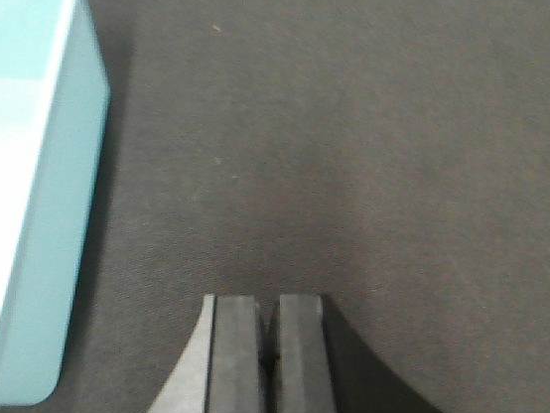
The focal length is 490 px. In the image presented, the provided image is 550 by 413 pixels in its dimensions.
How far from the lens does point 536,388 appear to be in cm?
29.4

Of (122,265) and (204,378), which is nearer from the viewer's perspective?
(204,378)

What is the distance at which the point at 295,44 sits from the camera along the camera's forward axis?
0.40 metres

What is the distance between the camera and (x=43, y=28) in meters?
0.31

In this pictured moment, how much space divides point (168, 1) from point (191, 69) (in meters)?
0.08

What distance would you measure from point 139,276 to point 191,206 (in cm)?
5.8

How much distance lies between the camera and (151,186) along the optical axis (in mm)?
340

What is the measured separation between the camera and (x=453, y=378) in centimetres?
29.4

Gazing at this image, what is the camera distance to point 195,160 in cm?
35.0

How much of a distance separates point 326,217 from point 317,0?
0.20m

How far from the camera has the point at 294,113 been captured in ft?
1.21

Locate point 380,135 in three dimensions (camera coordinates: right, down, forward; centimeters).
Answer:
(7.8, -5.2, 36.3)

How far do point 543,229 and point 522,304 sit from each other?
5.6cm

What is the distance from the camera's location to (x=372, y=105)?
373mm

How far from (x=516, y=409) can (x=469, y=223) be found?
11.5 centimetres

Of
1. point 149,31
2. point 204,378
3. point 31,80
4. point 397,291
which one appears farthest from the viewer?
point 149,31

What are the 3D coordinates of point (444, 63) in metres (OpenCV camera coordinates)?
(0.135, -0.114, 0.393)

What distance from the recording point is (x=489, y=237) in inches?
13.06

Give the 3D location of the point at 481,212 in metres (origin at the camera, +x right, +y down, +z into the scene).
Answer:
(0.140, 0.004, 0.339)

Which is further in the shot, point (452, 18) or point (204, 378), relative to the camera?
point (452, 18)

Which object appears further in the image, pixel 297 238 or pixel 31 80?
pixel 31 80

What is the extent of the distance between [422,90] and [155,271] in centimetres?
24.1

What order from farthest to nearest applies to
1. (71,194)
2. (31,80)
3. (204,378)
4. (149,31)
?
(149,31) → (31,80) → (71,194) → (204,378)
